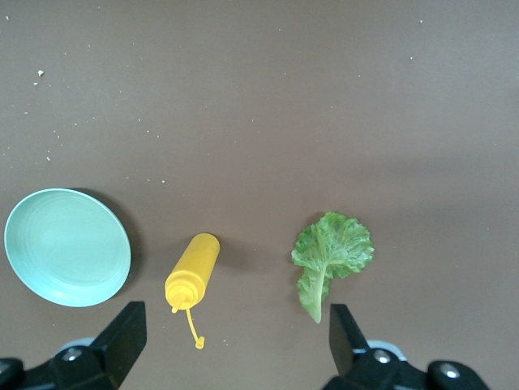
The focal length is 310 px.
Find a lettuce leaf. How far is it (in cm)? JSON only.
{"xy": [334, 247], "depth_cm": 47.8}
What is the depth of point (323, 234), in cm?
47.4
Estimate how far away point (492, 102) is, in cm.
43.4
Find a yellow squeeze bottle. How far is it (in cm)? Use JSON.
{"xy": [188, 279], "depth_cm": 35.8}
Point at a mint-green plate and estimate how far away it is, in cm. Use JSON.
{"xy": [67, 244], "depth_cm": 50.4}
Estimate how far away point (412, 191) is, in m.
0.469
